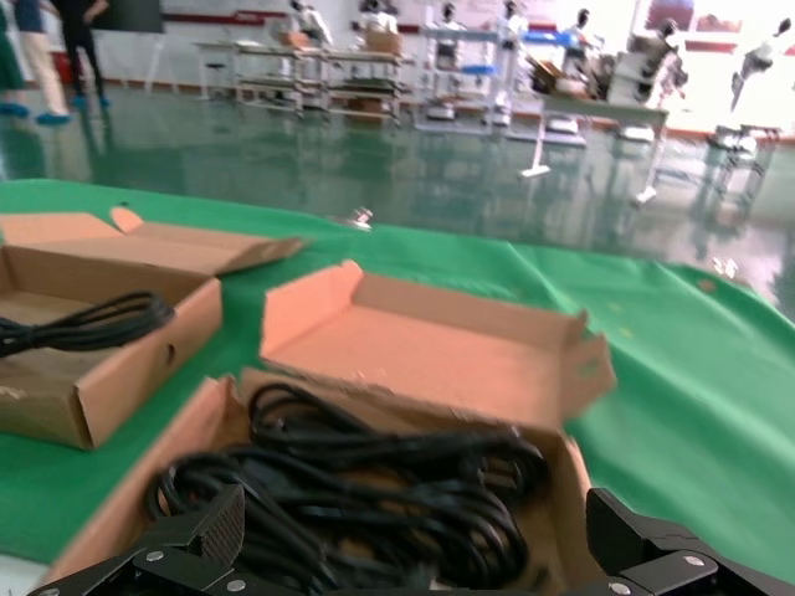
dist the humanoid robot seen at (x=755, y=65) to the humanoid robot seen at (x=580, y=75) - 151 centimeters
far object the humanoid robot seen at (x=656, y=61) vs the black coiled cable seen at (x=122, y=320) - the humanoid robot
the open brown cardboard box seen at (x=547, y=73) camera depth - 300 centimeters
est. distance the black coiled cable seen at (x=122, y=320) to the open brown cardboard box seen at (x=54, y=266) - 19 centimeters
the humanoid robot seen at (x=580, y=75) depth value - 312 centimeters
